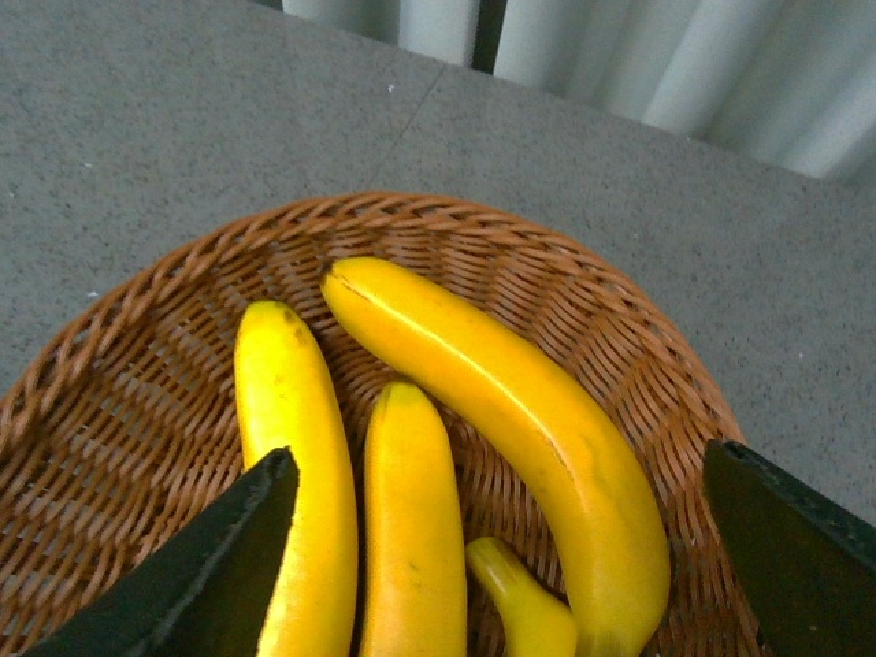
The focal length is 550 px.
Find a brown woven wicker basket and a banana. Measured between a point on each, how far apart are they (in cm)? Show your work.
Brown woven wicker basket: at (119, 430), depth ≈ 20.5 cm
Banana: at (582, 472), depth ≈ 19.5 cm
Difference in the image plane ≈ 17.3 cm
Depth difference = 20.5 - 19.5 = 1.0 cm
Distance = sqrt(difference in the image plane^2 + depth difference^2) = sqrt(17.3^2 + 1.0^2) = 17.3 cm
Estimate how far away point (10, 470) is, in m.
0.173
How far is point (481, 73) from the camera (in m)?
0.408
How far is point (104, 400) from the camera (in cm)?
19.9
